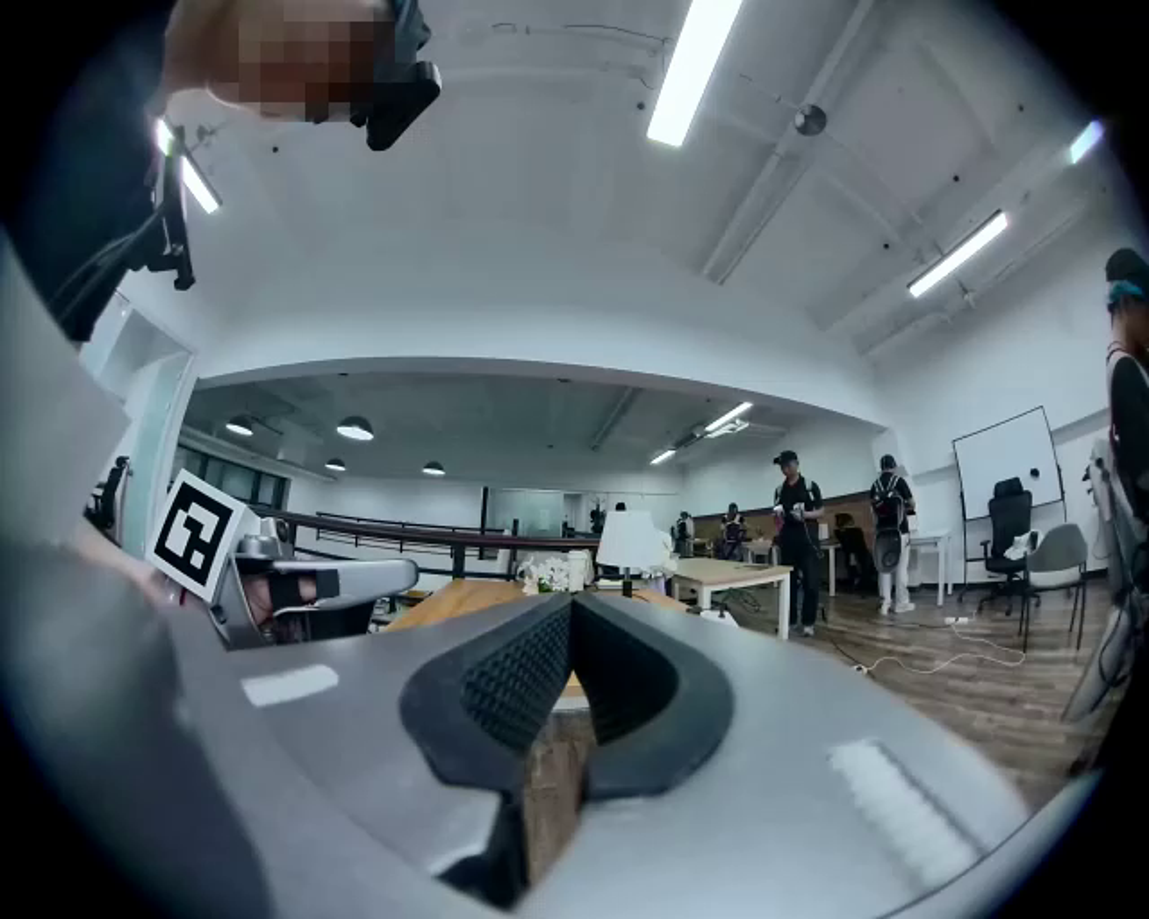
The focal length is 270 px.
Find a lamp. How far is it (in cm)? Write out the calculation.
Location: (632, 544)
Opposite edges: (598, 554), (663, 554)
Size in pixels = 663 - 598 = 65 px
Actual size ~ 20.0 cm
Depth = focal length * actual size / size in pixels = 270 * 20.0 / 65 = 83.1 cm
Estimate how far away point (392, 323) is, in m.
1.618
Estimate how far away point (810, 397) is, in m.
2.057
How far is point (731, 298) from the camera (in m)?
2.185
